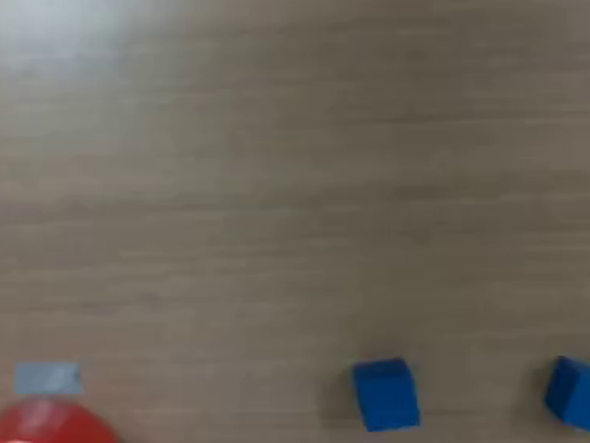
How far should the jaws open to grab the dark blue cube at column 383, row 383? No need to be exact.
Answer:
3 cm
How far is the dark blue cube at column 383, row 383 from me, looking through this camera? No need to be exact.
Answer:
45 cm
